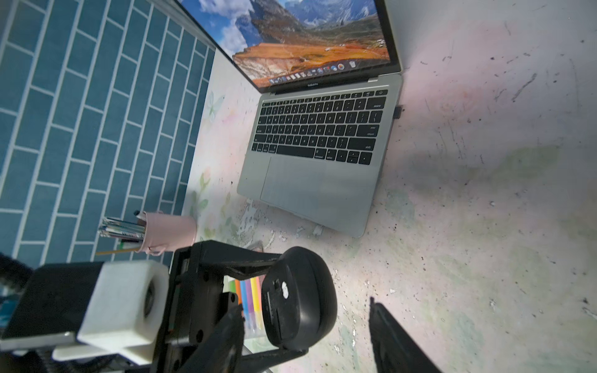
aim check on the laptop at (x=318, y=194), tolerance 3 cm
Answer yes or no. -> No
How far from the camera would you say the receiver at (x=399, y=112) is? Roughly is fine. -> Approximately 28 cm.
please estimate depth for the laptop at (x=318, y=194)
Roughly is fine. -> Estimated at 33 cm.
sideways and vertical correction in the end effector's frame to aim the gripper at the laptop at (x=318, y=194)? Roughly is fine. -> You'd move 3 cm to the right and 6 cm down.
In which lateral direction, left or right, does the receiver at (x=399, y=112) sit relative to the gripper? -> Right, that's it.
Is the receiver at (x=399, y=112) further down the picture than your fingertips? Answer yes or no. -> No.
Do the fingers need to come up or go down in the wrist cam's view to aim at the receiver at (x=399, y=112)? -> That's a move up.
